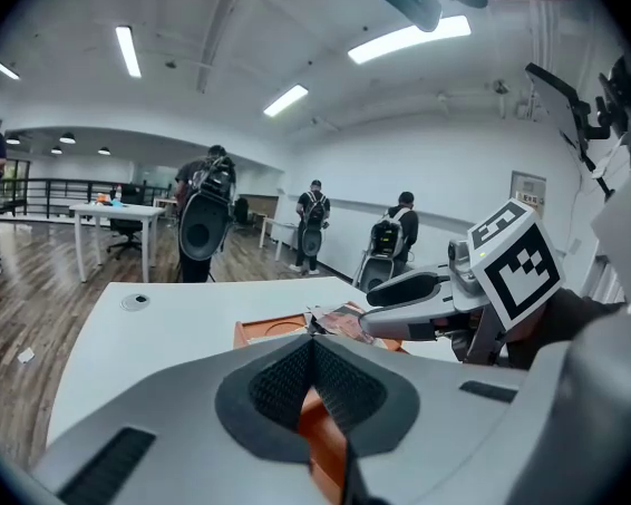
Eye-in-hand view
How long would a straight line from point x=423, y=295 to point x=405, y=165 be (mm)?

2769 millimetres

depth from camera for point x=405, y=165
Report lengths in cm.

224.1 centimetres

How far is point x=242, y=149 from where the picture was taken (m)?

3.444 metres

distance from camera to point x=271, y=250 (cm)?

384.5 centimetres

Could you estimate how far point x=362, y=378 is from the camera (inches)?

2.4 inches

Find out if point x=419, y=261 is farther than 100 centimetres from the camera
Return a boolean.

true

